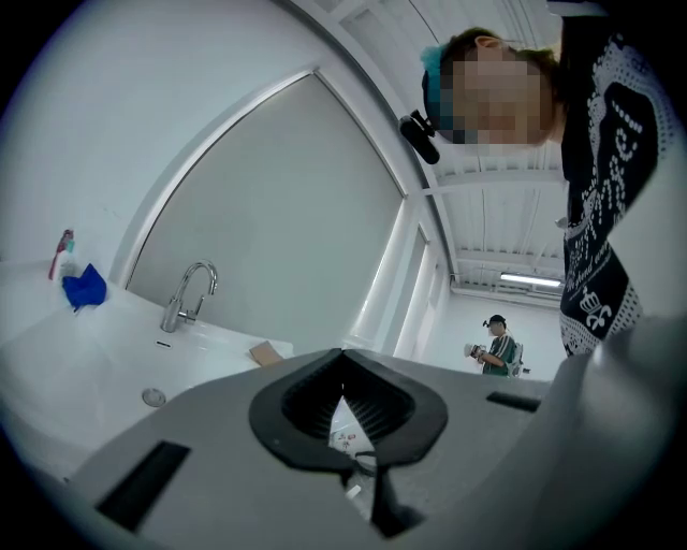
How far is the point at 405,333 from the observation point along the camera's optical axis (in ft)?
7.323

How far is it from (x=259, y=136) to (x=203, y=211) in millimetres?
496

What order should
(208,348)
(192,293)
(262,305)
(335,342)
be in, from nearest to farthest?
(208,348) → (192,293) → (262,305) → (335,342)

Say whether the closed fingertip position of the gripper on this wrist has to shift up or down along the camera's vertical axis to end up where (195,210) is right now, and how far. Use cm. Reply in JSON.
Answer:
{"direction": "up", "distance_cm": 32.1}

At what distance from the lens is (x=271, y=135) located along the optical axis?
2.324 feet

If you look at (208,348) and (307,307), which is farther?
(307,307)

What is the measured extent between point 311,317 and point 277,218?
675mm

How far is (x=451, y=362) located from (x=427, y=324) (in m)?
1.436

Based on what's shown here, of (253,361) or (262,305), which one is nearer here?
(253,361)

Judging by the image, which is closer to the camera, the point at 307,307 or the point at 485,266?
the point at 307,307

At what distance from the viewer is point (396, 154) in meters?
1.419

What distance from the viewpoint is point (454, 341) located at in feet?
10.610

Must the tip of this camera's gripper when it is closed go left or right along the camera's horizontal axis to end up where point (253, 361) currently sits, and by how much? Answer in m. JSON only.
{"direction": "left", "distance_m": 0.332}

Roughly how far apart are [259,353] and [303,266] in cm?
57.2

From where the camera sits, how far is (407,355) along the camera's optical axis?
211.7 centimetres

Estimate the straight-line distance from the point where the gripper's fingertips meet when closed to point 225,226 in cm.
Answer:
81.4

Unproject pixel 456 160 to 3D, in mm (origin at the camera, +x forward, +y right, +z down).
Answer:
(1436, 1332, -1289)

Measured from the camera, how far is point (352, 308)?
55.06 inches

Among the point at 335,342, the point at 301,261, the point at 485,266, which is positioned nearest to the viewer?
the point at 301,261

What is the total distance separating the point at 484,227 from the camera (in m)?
2.088

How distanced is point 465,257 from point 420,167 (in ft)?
7.029

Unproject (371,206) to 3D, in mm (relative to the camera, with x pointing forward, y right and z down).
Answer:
(1421, 273, -594)

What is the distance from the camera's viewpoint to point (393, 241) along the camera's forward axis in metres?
1.701

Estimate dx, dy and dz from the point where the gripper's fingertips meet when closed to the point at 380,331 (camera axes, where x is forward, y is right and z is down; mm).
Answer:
(1320, 347, 506)

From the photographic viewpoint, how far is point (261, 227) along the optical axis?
0.775 m

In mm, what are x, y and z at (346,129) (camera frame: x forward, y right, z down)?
(1084, 33, -1168)

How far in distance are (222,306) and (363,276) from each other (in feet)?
3.594
